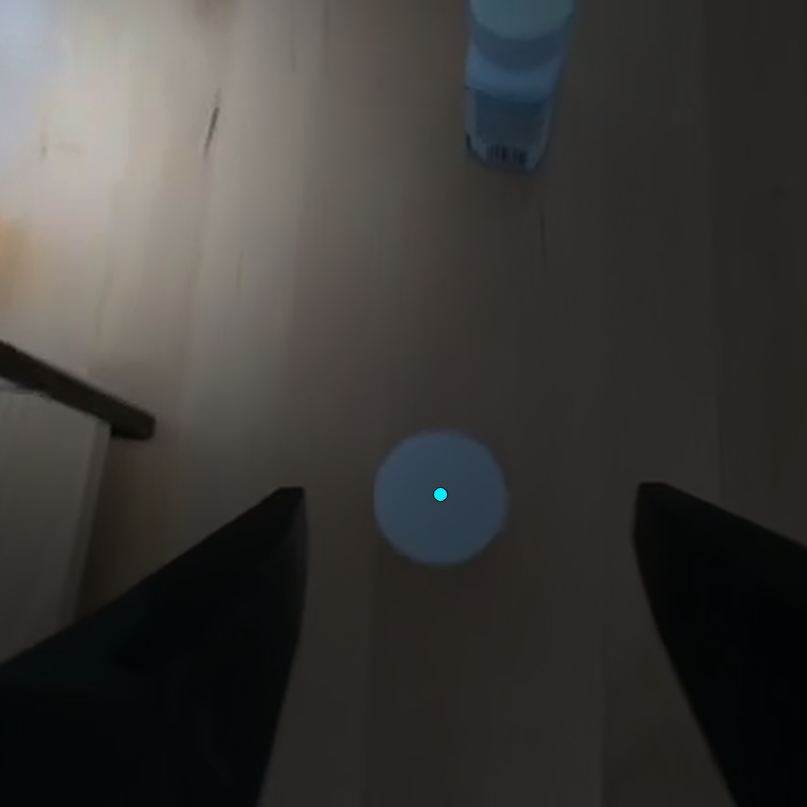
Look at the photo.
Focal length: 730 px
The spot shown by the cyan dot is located 13.4 centimetres from the end effector's fingertips.
